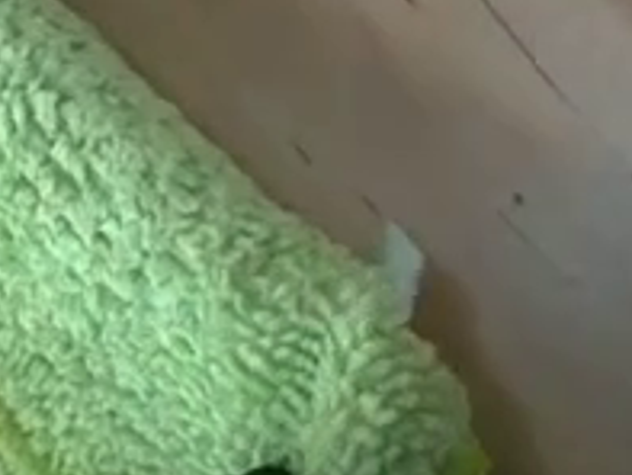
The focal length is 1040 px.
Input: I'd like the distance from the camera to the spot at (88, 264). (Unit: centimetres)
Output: approximately 11.2 centimetres
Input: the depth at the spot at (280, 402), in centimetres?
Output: approximately 9.8 centimetres
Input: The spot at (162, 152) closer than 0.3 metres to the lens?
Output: yep
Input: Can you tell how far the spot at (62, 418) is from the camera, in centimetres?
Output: approximately 11.0 centimetres
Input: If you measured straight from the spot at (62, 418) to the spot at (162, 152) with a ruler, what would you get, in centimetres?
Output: approximately 3.1 centimetres
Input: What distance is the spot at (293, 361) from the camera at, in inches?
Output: approximately 3.9 inches
